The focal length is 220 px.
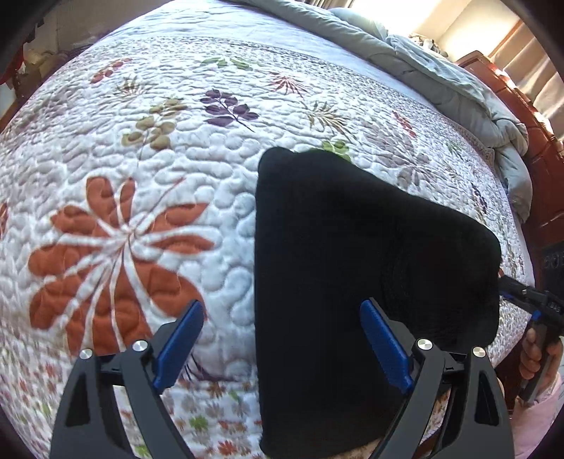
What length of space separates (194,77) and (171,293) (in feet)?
0.95

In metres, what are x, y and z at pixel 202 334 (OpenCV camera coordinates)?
(-0.051, 0.061, 0.125)

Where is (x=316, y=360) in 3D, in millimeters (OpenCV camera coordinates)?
(21, 72, 115)

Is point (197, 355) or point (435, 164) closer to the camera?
point (197, 355)

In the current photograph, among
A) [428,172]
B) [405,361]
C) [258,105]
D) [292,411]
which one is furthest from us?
[428,172]

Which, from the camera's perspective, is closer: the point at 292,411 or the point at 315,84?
the point at 292,411

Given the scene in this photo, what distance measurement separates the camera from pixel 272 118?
22.9 centimetres

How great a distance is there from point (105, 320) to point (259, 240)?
0.12m

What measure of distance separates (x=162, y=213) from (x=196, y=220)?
0.03m

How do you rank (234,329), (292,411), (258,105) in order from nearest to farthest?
(292,411) < (234,329) < (258,105)

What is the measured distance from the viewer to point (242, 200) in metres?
0.17

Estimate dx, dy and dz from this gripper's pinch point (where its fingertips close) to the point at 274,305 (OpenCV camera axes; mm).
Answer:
(-4, 4, -4)

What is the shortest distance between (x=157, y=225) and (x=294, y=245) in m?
0.10

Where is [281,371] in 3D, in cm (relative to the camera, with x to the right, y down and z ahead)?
(0.0, 7.8, 11.2)

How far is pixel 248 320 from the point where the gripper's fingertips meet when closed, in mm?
31

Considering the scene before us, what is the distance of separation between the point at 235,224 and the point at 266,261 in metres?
0.04

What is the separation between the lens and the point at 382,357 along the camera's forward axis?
7.7 centimetres

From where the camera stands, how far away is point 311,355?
116 mm

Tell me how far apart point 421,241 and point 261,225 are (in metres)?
0.13

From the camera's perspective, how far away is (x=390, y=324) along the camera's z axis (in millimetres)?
84

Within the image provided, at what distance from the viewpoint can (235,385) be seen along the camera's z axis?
12.4 centimetres

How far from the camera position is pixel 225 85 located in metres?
0.23

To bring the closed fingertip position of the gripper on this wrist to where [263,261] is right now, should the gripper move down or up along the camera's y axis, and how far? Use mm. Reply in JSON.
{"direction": "up", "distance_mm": 22}

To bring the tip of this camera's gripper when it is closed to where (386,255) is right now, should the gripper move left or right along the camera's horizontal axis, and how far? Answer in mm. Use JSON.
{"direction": "right", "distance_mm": 75}

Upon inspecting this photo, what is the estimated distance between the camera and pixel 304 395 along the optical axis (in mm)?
106

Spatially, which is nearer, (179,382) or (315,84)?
(179,382)

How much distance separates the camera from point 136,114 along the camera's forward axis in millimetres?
168
